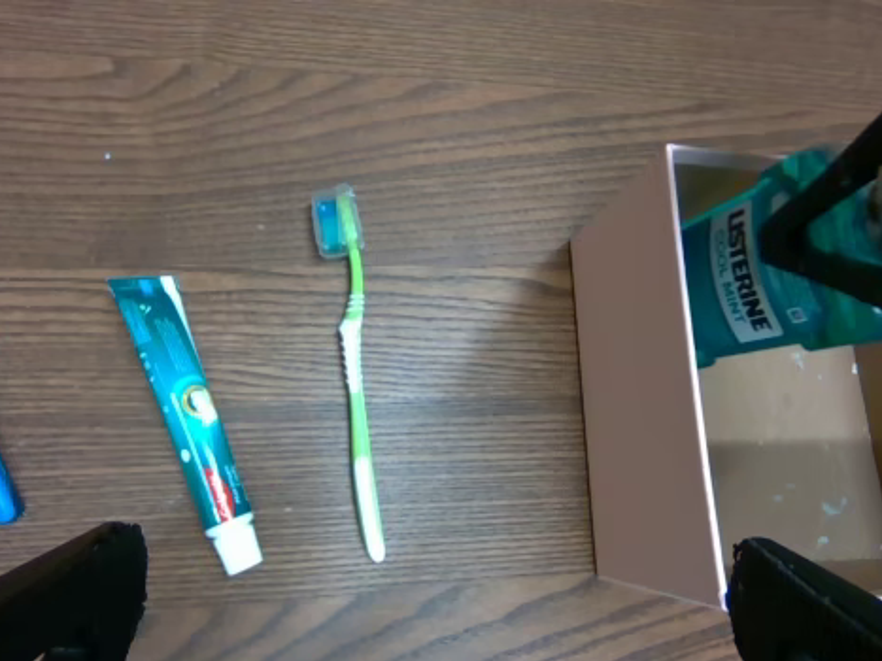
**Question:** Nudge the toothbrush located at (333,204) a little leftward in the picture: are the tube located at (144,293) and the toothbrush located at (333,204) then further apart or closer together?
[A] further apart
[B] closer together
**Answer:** B

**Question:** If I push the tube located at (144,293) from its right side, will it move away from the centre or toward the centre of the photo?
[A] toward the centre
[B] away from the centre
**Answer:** B

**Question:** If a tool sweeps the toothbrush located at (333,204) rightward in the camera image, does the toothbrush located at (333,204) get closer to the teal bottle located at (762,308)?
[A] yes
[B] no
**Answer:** A

